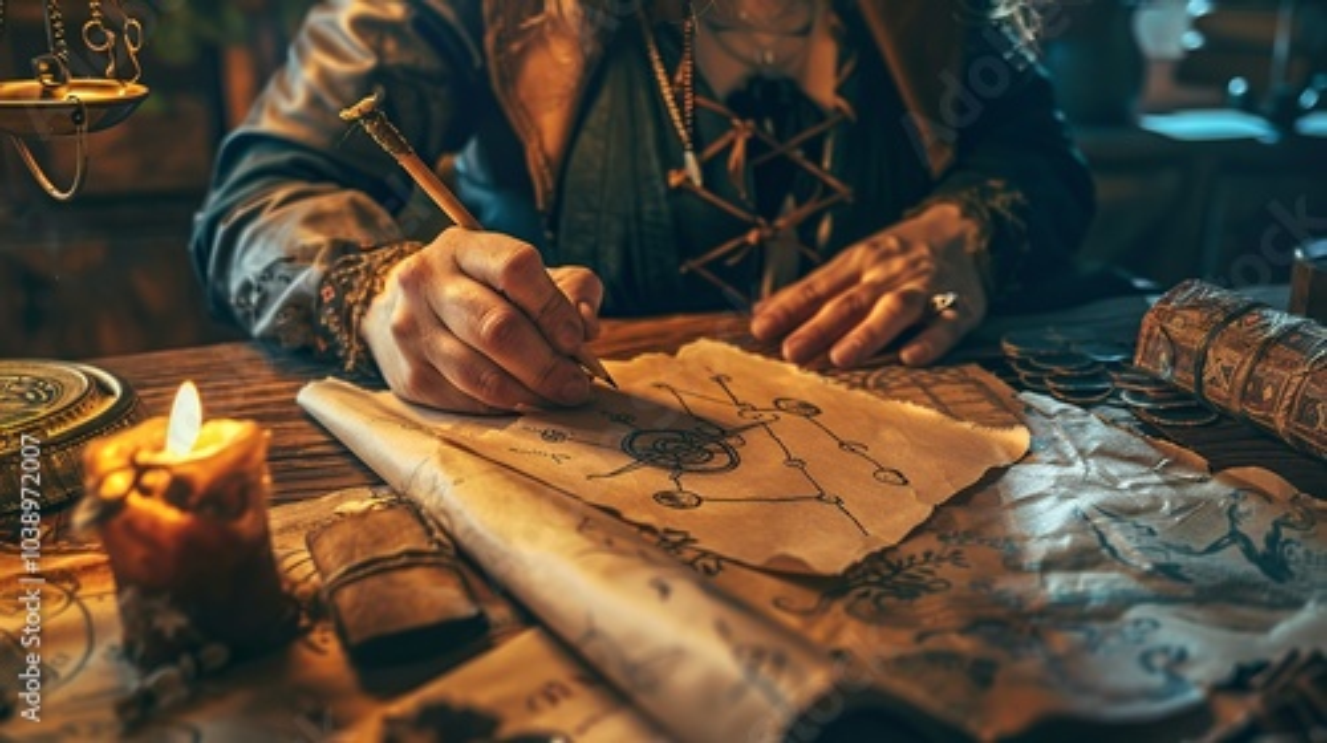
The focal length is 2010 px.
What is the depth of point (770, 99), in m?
1.30
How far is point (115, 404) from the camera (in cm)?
96.3
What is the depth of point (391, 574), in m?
0.81
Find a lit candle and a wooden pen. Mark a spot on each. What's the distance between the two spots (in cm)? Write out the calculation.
Lit candle: pixel (187, 534), depth ≈ 76.6 cm
Wooden pen: pixel (436, 189), depth ≈ 97.4 cm
Difference across the image ≈ 16.6 cm
Depth difference = 97.4 - 76.6 = 20.8 cm
Straight-line distance = √(difference across the image² + depth difference²) = √(16.6² + 20.8²) = 26.6 cm
